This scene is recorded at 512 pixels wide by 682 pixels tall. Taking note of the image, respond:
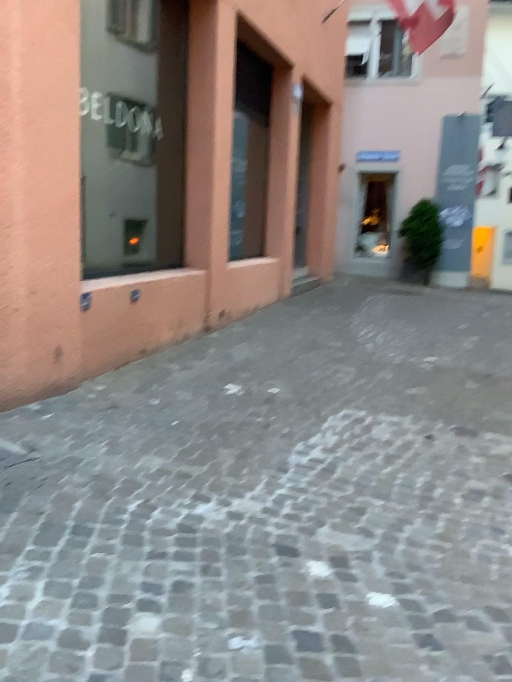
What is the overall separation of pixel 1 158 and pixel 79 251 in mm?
806

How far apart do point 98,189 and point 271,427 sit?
193 cm

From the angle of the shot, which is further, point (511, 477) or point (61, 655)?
point (511, 477)

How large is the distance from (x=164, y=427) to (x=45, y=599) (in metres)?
1.69

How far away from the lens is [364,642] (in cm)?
210

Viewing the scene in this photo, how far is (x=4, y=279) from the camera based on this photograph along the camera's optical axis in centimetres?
367

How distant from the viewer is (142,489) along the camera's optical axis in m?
2.92

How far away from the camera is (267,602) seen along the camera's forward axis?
223cm

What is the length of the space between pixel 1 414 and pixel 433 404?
2848 millimetres

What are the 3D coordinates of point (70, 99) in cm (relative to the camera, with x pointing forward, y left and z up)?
(388, 110, 144)

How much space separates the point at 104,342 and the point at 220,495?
2020 mm

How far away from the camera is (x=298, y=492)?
10.2 ft

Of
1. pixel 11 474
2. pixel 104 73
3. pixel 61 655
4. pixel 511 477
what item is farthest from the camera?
pixel 104 73

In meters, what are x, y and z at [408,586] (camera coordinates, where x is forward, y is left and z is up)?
(2.43, -0.55, -0.88)

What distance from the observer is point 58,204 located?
155 inches

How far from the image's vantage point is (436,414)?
4526mm

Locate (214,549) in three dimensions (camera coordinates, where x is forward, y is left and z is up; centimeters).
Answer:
(251, 15, -77)

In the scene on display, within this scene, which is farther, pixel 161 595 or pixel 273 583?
pixel 273 583

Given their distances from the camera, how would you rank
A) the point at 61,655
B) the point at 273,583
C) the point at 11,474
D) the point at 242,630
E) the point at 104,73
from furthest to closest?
the point at 104,73
the point at 11,474
the point at 273,583
the point at 242,630
the point at 61,655

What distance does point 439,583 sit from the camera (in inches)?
97.7

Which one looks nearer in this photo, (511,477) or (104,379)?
(511,477)

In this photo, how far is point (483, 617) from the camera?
2.31 meters

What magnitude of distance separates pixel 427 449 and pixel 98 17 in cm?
334
